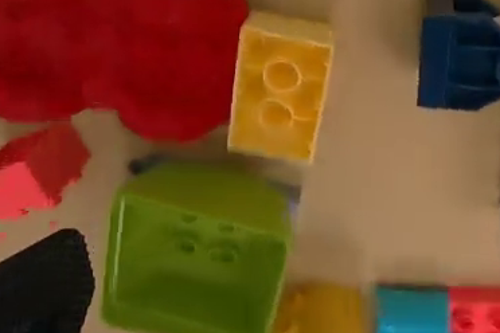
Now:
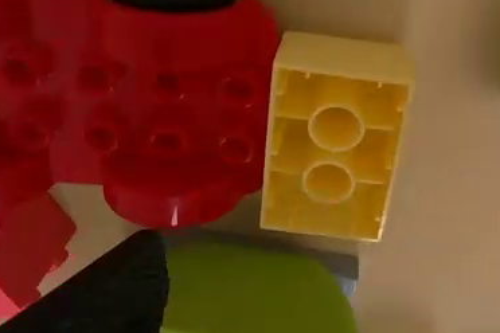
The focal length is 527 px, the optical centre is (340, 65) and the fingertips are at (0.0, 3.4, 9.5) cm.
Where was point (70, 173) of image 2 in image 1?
[97, 102]
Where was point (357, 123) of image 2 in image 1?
[296, 74]
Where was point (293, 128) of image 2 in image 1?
[254, 79]
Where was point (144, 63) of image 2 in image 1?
[154, 23]
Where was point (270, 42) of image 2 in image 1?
[240, 16]
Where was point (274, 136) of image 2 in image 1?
[240, 80]
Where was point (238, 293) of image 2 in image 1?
[209, 190]
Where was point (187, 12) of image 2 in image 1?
out of view
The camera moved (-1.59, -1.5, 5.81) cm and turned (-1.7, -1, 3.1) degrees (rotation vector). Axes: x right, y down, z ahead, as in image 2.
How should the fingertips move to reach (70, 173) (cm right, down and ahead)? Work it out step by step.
Match in image 1: (97, 102)
Lens distortion: small
With the camera's turn undone = (97, 102) rotated by (1.7, 1, -3.1) degrees = (110, 99)
Parallax in y = 99 - 173 = -74 px
Pixels from centre = 99 - 65 = 34 px
Depth = (focal length * move down - pixels from centre * move ahead) / parallax = (527 * (-1.5) - 34 * 5.81) / (-74) = (-790.5 - 197.54) / (-74) = -988.04 / (-74) = 13.4 cm
Right of the camera = (x - centre x) * depth / focal length = (70 - 340) * 13.4 / 527 = -6.9 cm
Down from the camera = (y - centre y) * depth / focal length = (173 - 65) * 13.4 / 527 = 2.7 cm
Offset = (right, down, depth) - fingertips = (-6.9, 2.7, 13.4) - (0.0, 3.4, 9.5) = (-6.9, -0.7, 3.9) cm
Between the fingers? no
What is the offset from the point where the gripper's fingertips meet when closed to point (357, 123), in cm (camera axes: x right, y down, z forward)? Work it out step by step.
Match in image 1: (296, 74)
Lens distortion: small
With the camera's turn undone = (296, 74) rotated by (1.7, 1, -3.1) degrees = (305, 60)
Parallax in y = 60 - 123 = -63 px
Pixels from centre = 60 - 65 = -5 px
Depth = (focal length * move down - pixels from centre * move ahead) / parallax = (527 * (-1.5) - (-5) * 5.81) / (-63) = (-790.5 - (-29.05)) / (-63) = -761.45 / (-63) = 12.1 cm
Right of the camera = (x - centre x) * depth / focal length = (357 - 340) * 12.1 / 527 = 0.4 cm
Down from the camera = (y - centre y) * depth / focal length = (123 - 65) * 12.1 / 527 = 1.3 cm
Offset = (right, down, depth) - fingertips = (0.4, 1.3, 12.1) - (0.0, 3.4, 9.5) = (0.4, -2.1, 2.6) cm
Between the fingers? no
